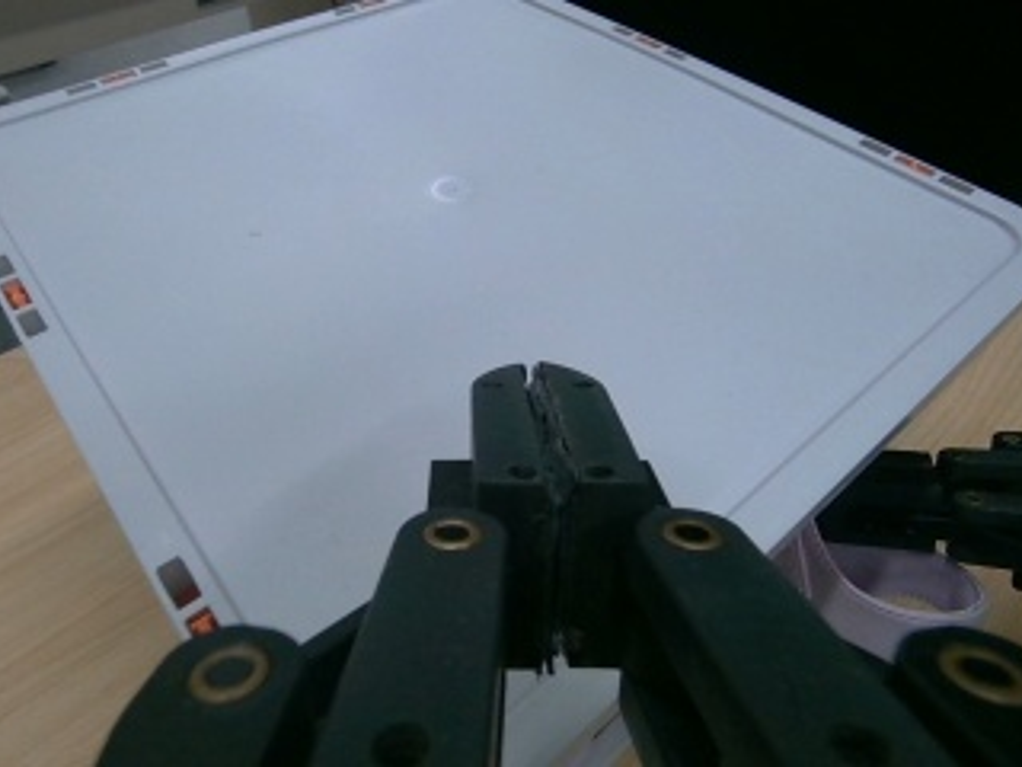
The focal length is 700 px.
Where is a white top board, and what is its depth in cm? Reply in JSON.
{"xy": [400, 196], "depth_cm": 20.3}
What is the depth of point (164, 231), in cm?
18.9
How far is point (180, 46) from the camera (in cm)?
196.1
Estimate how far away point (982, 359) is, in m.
0.40
